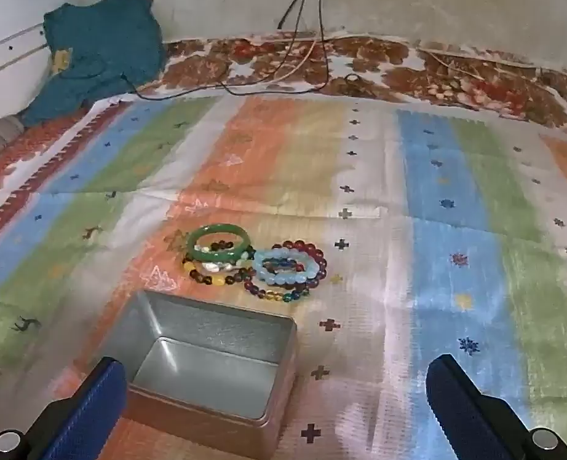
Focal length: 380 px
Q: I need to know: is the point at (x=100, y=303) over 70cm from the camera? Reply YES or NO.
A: NO
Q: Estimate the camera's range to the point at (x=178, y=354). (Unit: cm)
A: It's about 32.2cm away.
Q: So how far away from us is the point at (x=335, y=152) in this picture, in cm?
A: I'd say 60.2cm.
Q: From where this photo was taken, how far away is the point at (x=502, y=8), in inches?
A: Roughly 32.2in from the viewpoint.
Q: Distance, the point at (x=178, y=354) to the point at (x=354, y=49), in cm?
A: About 93.8cm.
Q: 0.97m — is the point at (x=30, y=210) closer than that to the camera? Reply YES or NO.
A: YES
